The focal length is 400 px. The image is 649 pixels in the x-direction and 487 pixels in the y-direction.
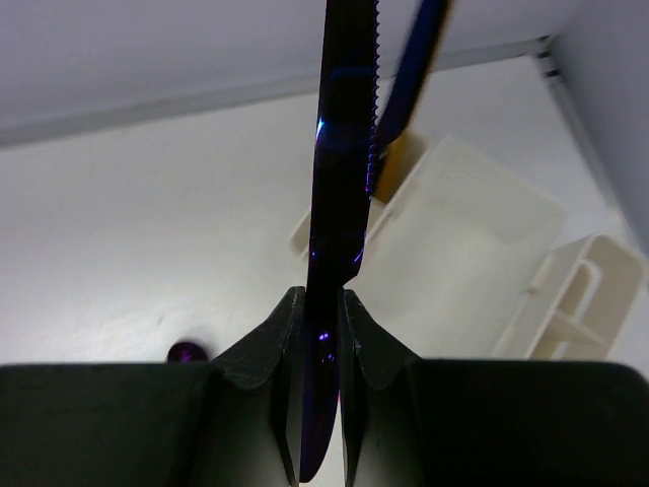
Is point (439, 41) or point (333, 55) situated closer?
point (333, 55)

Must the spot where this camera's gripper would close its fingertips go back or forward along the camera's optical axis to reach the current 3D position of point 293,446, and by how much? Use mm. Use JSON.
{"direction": "back", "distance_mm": 60}

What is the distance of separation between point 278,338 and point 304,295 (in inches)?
1.56

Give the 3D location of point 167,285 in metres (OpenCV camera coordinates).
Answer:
(-0.146, 0.042, 0.381)

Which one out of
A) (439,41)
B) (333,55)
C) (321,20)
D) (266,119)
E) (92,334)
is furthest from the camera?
(266,119)

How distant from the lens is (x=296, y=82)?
0.47 meters

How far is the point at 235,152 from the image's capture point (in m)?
0.43

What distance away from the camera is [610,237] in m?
0.26

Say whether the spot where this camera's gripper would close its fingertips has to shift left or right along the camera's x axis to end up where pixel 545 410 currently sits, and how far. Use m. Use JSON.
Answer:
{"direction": "right", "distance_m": 0.018}

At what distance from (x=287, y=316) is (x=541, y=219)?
307 mm

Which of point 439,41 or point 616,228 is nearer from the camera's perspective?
point 439,41

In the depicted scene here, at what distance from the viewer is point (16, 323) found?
361 millimetres

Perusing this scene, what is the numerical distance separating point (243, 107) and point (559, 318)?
367mm

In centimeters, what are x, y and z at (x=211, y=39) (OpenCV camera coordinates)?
(-10.9, -20.2, 39.4)

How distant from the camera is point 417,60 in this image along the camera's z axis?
249 millimetres

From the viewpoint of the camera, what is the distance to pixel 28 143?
41.9cm

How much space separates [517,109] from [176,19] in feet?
1.26

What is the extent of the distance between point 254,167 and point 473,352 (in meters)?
0.29

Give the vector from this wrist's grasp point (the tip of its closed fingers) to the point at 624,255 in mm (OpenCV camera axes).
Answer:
(202, -12, 115)

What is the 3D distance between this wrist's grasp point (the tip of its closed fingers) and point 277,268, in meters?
0.25

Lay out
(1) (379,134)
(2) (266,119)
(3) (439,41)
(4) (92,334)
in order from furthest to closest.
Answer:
1. (2) (266,119)
2. (4) (92,334)
3. (1) (379,134)
4. (3) (439,41)

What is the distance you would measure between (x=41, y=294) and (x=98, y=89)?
0.22m

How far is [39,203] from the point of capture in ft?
1.30

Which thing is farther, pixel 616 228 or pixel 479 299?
pixel 616 228

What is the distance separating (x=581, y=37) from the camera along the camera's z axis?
0.48 metres

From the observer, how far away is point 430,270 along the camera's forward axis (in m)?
0.40

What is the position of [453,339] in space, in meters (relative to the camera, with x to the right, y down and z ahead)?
(0.126, 0.093, 0.378)
